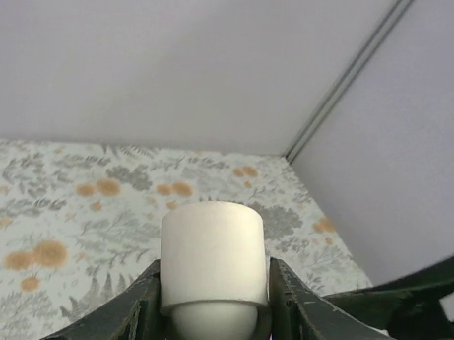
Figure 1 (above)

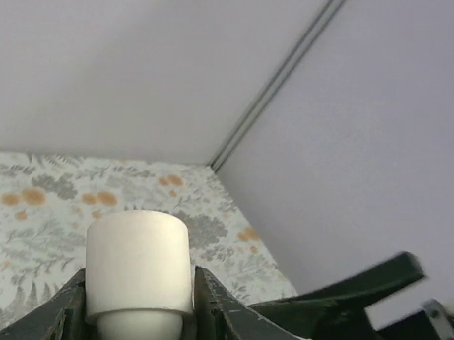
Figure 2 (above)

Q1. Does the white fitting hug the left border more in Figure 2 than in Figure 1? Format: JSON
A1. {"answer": "yes"}

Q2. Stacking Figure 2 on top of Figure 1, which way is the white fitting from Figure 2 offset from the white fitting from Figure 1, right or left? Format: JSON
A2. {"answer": "left"}

